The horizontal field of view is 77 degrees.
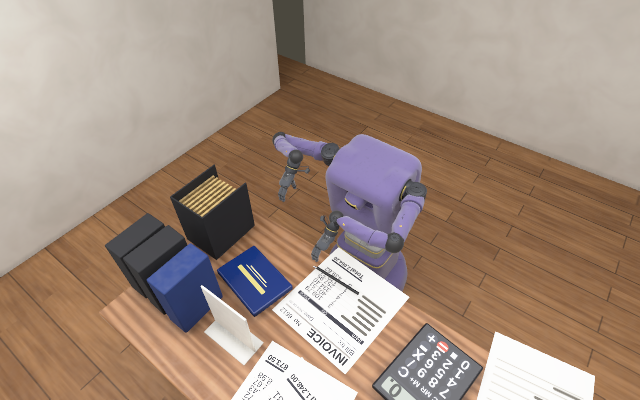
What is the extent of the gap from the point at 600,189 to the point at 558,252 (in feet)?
3.008

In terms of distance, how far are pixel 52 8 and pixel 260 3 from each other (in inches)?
73.79

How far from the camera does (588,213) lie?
3.356 m

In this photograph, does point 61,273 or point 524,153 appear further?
point 524,153

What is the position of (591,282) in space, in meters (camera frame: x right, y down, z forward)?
(1.950, 0.592, 2.913)

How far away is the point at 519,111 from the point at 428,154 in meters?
0.904

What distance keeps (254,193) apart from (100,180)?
124.4 centimetres

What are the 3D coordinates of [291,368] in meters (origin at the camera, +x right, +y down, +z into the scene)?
(-0.125, 0.737, 1.773)

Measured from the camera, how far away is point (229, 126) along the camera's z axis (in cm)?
420.5

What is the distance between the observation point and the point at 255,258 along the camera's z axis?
2133 mm

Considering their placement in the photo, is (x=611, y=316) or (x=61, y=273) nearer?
(x=611, y=316)

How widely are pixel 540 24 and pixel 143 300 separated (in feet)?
11.353

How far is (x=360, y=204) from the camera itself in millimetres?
2066

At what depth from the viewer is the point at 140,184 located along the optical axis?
11.927 feet

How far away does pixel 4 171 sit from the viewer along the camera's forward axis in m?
2.690

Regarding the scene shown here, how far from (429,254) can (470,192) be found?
807mm

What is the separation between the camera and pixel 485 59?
3.657 metres

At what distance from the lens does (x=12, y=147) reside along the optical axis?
266.5 centimetres

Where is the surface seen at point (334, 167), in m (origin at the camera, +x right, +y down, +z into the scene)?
(0.074, -0.166, 2.077)

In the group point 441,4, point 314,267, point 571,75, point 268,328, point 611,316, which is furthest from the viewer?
point 441,4

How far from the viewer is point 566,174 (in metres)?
3.673

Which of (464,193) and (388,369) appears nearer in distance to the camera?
(388,369)

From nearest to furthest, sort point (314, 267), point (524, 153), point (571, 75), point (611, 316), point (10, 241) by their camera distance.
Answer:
1. point (314, 267)
2. point (611, 316)
3. point (10, 241)
4. point (571, 75)
5. point (524, 153)
